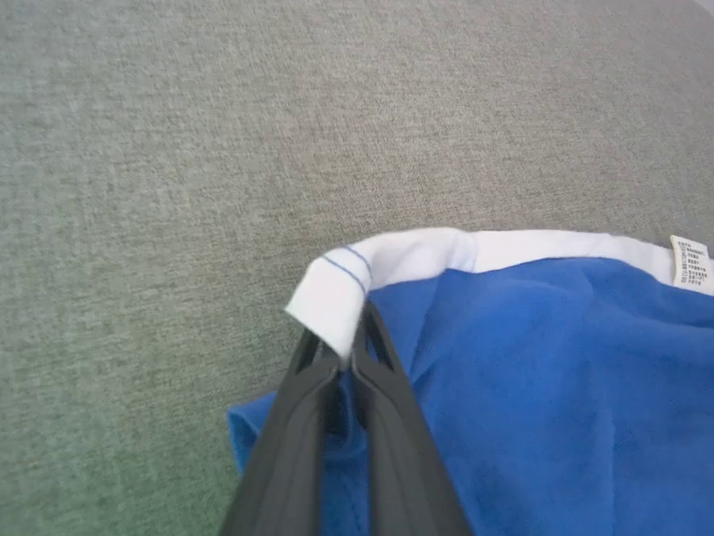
Say the depth of point <160, 57>. Give it in inches.

5.4 in.

Say the depth of point <198, 435>. Give it in inches.

4.1 in.

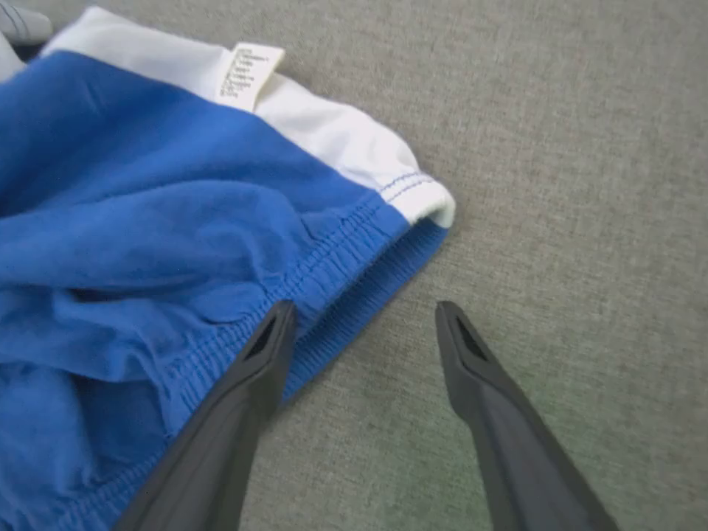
Say the depth of point <374, 284>. Give it in inches.

4.8 in.

Say the depth of point <56, 56>. Give it in inches.

4.8 in.

